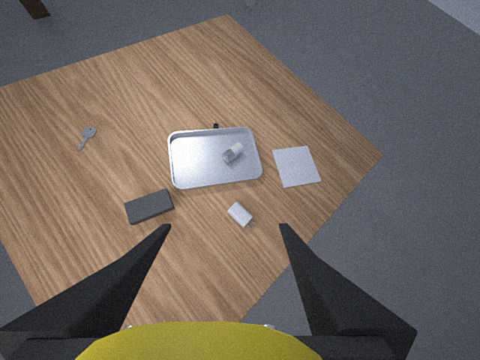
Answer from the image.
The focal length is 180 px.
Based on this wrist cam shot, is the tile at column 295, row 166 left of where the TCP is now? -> No.
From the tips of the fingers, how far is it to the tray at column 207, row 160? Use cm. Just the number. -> 30.9
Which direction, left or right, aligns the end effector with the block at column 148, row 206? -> left
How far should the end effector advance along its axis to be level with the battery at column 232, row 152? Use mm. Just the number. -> 297
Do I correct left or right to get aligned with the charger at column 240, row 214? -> right
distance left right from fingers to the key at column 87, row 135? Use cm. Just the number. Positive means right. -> -32.4
